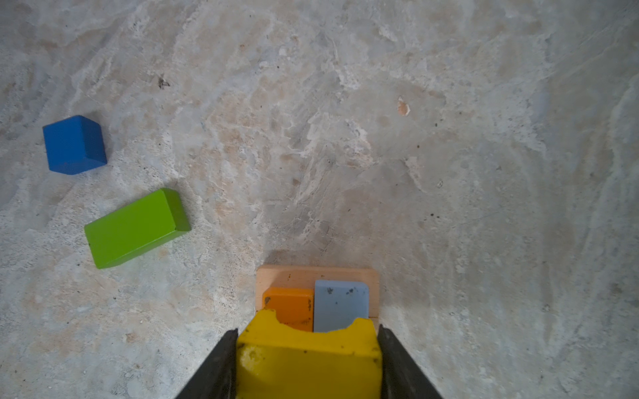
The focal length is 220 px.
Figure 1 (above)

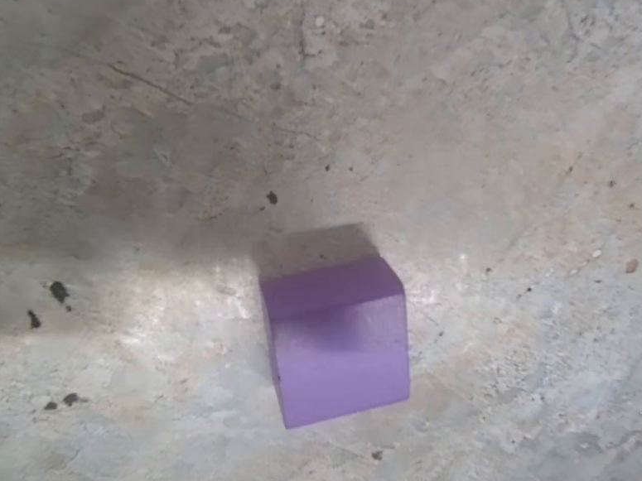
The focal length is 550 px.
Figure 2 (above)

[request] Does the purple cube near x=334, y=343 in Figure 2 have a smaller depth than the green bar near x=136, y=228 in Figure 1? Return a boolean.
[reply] True
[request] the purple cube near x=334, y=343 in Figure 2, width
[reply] ~3.0 cm
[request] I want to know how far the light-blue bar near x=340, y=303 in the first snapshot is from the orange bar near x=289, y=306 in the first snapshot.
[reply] ~2.8 cm
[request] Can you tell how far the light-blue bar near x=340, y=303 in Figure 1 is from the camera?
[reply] ~12.1 cm
